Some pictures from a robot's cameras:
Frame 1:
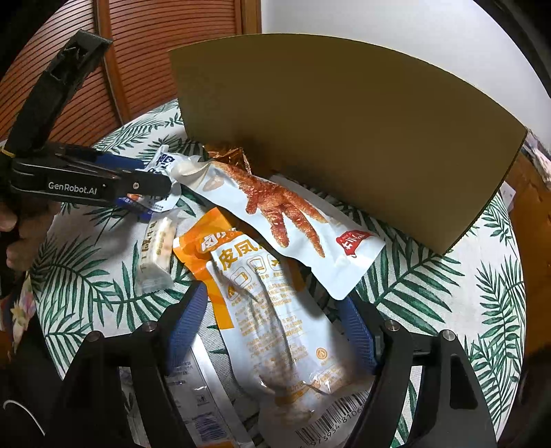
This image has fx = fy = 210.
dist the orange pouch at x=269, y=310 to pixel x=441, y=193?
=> 12.6 cm
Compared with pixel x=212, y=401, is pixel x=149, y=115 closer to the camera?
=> nope
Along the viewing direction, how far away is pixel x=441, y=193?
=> 10.2 cm
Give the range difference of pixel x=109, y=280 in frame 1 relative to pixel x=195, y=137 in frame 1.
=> -10.8 cm
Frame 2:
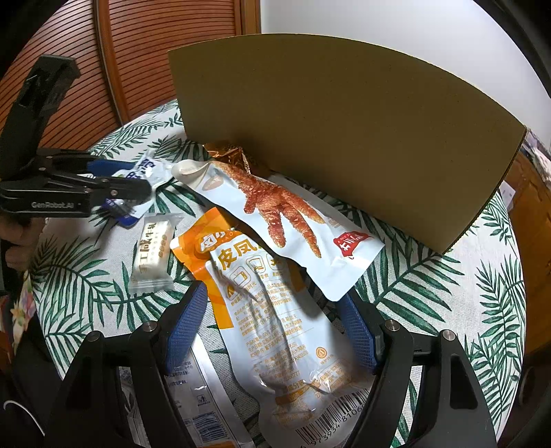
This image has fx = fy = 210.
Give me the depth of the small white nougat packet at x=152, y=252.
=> 12.2 cm
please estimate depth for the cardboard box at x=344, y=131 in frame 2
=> 12.1 cm
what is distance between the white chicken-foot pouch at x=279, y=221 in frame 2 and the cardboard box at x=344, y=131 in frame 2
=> 7.2 cm
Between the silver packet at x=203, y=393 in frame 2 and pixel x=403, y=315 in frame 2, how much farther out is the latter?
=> 2.6 cm
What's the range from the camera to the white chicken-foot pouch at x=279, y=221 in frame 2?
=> 12.5 cm
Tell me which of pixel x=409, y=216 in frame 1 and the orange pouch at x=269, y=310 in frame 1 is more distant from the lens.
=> pixel x=409, y=216 in frame 1
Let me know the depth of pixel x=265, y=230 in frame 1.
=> 12.3 cm
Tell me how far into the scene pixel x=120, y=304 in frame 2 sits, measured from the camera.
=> 11.2 cm
